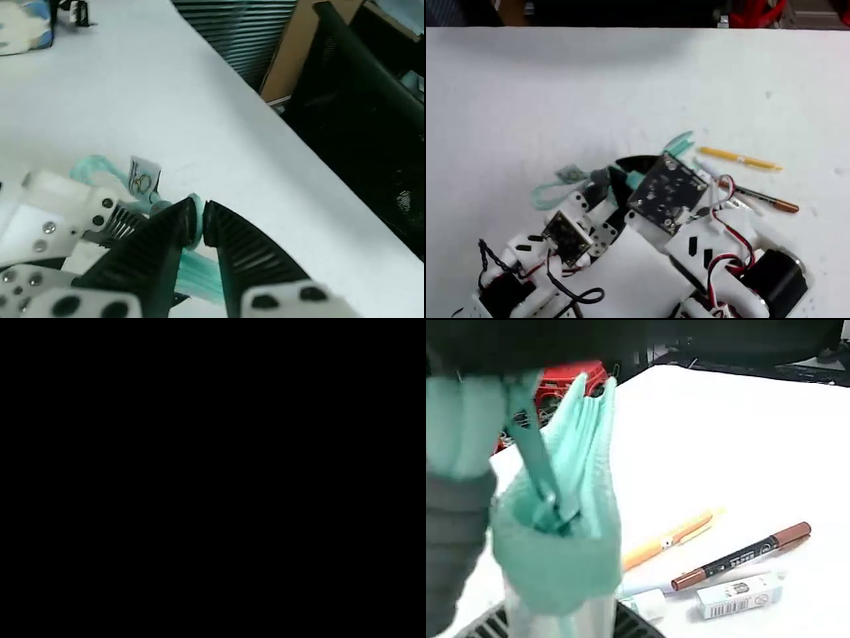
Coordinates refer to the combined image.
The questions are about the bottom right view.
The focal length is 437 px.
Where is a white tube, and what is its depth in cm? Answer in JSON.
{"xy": [643, 606], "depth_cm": 31.1}
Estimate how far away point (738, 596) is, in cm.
30.1
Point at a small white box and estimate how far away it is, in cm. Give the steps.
Pixel: (735, 596)
Edge pixels: (699, 605), (782, 585)
Span in the image = sqrt((782 - 699)**2 + (605 - 585)**2) = 85 px
Real span ~ 5.9 cm
Depth = focal length * real span / span in the image = 437 * 5.9 / 85 = 30.3 cm
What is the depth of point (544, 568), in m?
0.08
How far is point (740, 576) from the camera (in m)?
0.32
